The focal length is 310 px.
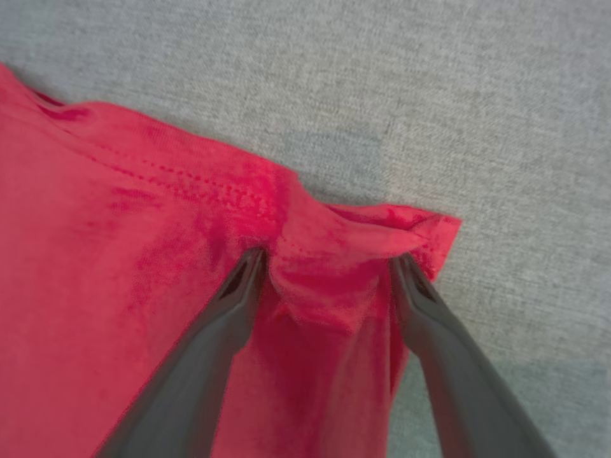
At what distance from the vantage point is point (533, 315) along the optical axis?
101 mm

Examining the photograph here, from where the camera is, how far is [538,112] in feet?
0.32

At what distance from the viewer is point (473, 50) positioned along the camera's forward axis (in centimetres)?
9.8

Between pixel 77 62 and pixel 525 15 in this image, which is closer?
pixel 525 15

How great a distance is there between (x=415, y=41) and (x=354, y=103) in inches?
1.11

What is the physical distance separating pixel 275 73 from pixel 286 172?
3.4 cm

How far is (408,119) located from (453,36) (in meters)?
0.03

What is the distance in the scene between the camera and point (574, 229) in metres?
0.10

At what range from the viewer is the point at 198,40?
0.11 metres

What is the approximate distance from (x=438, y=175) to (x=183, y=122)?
9.1 cm

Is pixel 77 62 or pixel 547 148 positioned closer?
pixel 547 148

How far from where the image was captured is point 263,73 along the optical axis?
0.354 feet

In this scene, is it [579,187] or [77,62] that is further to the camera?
[77,62]

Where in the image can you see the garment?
(66, 286)

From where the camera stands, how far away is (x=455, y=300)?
0.10 m

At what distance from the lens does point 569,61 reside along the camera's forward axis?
9.4 centimetres

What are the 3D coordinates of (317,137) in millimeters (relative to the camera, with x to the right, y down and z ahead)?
(4, -31, 107)

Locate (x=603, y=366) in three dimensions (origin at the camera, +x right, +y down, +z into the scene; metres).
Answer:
(0.100, 0.046, 0.098)
